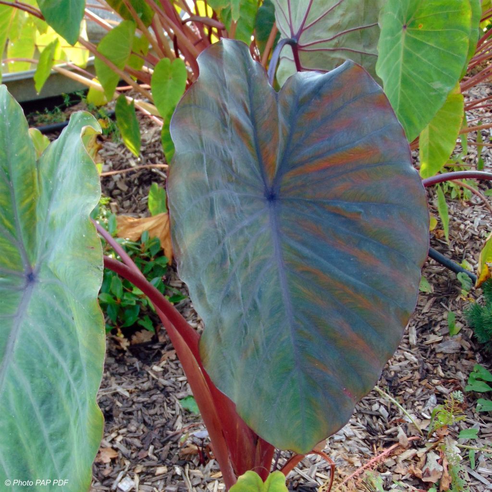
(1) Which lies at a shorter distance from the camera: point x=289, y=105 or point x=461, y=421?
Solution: Point x=289, y=105.
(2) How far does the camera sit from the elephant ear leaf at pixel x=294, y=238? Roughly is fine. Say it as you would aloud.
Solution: Thirty-two inches.
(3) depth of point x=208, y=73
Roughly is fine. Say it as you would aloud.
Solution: Thirty-two inches.
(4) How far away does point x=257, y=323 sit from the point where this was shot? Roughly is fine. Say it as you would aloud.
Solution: Thirty-one inches.
